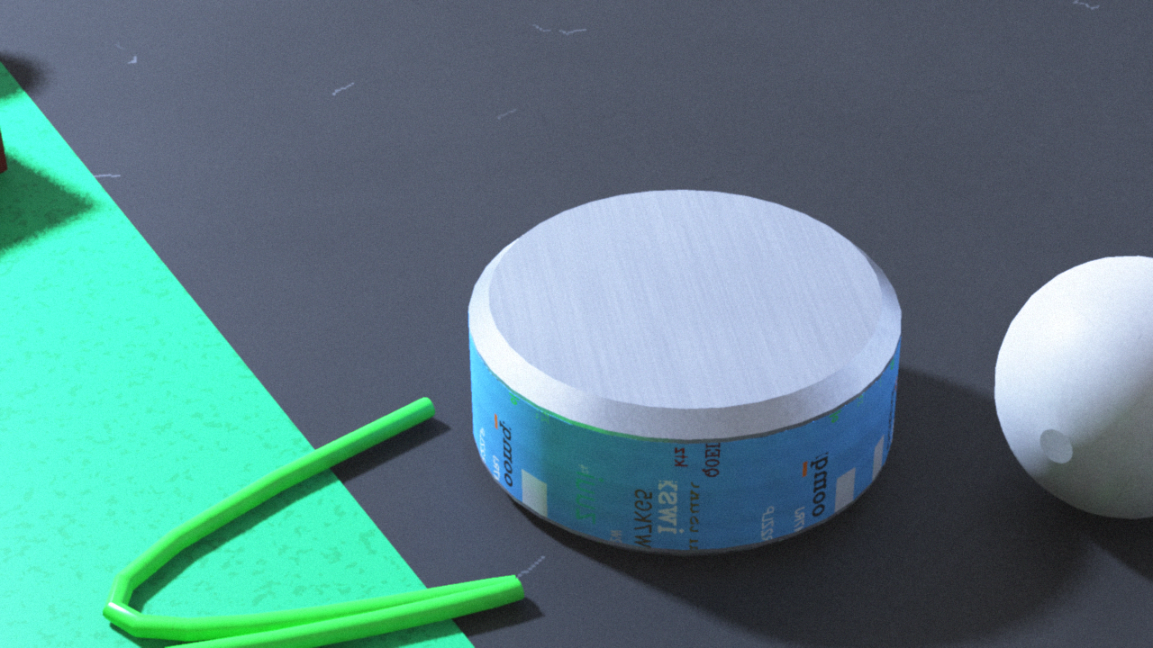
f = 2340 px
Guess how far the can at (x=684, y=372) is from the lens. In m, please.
0.436
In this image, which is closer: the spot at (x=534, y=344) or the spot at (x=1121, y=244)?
spot at (x=534, y=344)
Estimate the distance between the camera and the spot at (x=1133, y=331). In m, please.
0.425
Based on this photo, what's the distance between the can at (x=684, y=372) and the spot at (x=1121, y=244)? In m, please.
0.147
